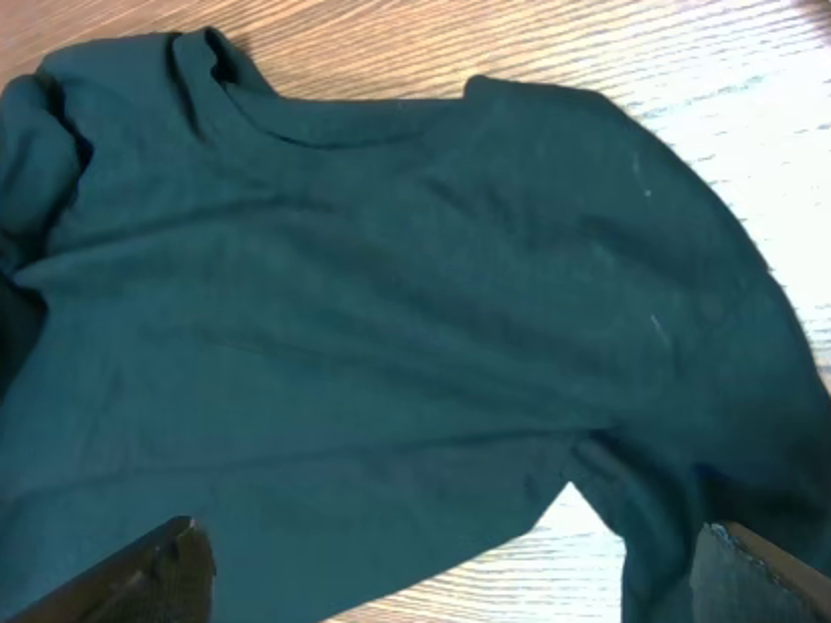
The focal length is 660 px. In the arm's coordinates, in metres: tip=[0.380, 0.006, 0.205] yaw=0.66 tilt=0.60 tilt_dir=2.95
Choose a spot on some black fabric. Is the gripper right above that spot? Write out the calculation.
Black fabric: at (368, 316)
Where the gripper would land: (652, 398)
Gap right in the image ~ -0.146 m
Gap up in the image ~ 0.036 m
Image right, in the arm's axes = (cos(yaw), sin(yaw)) = (cos(0.66), sin(0.66)) = (0.790, 0.613)
Image up, in the arm's axes = (-sin(yaw), cos(yaw)) = (-0.613, 0.790)
Move = gap right * image right + gap up * image up = -0.146 * (0.790, 0.613) + 0.036 * (-0.613, 0.790) = (-0.137, -0.061) m
New position = tip + move = (0.380, 0.006) + (-0.137, -0.061) = (0.243, -0.055) m
Length of the move = sqrt((-0.137)**2 + (-0.061)**2) = 0.150 m
Lined up (within 0.02 m)? 0.150 >= 0.02, so no
